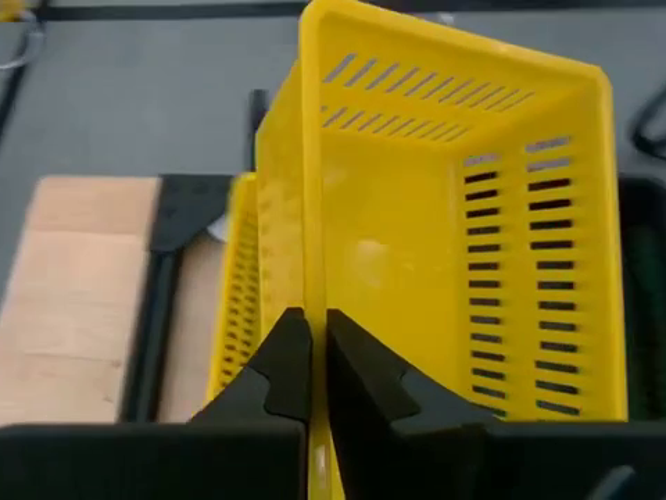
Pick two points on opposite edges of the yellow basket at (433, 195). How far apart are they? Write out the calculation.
Physical span ≈ 17.6 cm
Edge pixels: (230, 253), (616, 233)
Span in the image = √((616 − 230)² + (253 − 233)²) = 387 px
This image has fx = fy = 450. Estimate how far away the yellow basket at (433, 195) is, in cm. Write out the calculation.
Distance = focal length × physical span ÷ span in the image = 450 × 17.6 ÷ 387 = 20.5 cm
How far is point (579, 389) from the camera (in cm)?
15.0
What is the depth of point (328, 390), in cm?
9.1
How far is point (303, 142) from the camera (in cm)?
10.6
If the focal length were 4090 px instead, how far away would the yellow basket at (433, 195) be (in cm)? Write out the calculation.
Distance = focal length × physical span ÷ span in the image = 4090 × 17.6 ÷ 387 = 186.0 cm
